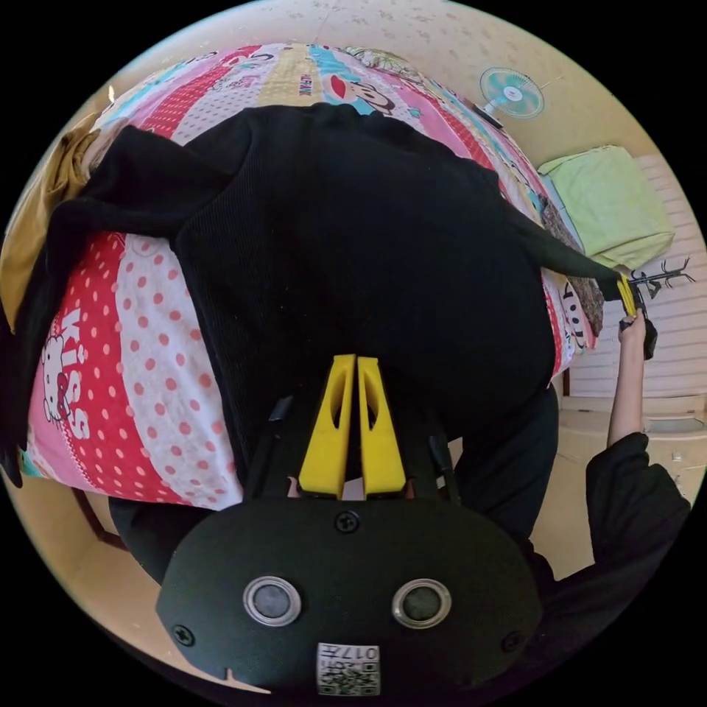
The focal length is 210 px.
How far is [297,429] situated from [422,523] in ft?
0.18

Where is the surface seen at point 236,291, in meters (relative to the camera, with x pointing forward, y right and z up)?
(0.108, -0.071, 0.041)

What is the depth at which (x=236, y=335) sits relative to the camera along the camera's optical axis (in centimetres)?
10.7

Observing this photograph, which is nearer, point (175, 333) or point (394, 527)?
point (394, 527)

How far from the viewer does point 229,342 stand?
0.10 meters

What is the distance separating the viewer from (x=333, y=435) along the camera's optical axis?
0.251ft

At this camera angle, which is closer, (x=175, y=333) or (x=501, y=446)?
(x=175, y=333)

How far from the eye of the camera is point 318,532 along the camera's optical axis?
42 millimetres

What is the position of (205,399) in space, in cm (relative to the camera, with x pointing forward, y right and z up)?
(10.6, -9.2, -2.4)

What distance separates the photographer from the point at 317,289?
0.13m

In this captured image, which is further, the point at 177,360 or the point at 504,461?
the point at 504,461

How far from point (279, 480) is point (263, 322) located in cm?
9.0

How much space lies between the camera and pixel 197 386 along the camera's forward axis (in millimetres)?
104

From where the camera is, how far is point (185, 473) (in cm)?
10.3

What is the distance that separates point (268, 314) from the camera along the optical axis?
0.12 metres

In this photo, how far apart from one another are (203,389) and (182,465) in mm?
60
